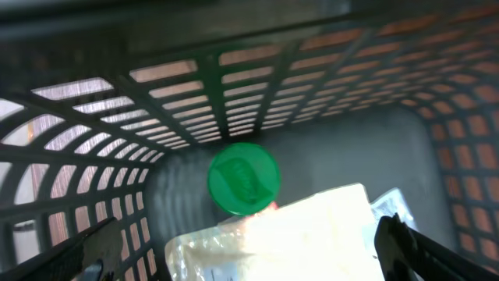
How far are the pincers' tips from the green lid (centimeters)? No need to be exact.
Roughly 13 centimetres

